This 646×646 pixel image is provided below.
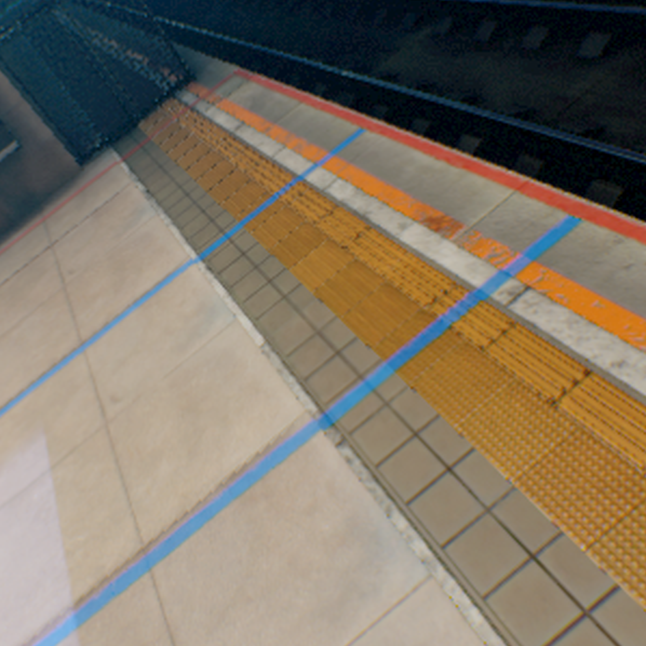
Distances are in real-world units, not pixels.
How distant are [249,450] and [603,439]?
2.33m

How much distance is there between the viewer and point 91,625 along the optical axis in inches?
189

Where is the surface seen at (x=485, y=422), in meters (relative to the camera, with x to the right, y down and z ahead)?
(0.93, 0.56, 4.50)

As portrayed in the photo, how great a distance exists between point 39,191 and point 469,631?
9.90 metres

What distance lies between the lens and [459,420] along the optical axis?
4.60 metres

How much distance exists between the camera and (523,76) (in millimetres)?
9095

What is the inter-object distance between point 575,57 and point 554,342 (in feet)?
18.6

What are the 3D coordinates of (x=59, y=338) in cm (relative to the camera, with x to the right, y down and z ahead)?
(-305, 16, 767)

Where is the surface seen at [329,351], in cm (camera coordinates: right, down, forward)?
(1, 18, 554)

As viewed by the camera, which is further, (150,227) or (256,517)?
(150,227)

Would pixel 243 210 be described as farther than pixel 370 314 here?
Yes

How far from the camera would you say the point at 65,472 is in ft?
19.7

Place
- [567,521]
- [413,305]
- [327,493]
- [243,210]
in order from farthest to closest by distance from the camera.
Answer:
1. [243,210]
2. [413,305]
3. [327,493]
4. [567,521]

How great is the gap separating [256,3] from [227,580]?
16.1 metres

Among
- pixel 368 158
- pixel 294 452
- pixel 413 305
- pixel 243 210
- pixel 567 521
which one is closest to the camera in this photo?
pixel 567 521

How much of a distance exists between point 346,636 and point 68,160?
9435mm

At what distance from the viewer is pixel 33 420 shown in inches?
268

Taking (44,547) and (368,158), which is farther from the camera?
(368,158)

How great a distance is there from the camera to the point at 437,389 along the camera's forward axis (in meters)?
4.82

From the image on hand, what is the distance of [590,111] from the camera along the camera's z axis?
8.01 metres

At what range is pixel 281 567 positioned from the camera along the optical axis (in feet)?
14.6

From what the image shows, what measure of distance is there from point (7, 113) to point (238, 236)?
5.66 m

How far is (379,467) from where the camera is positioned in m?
4.64
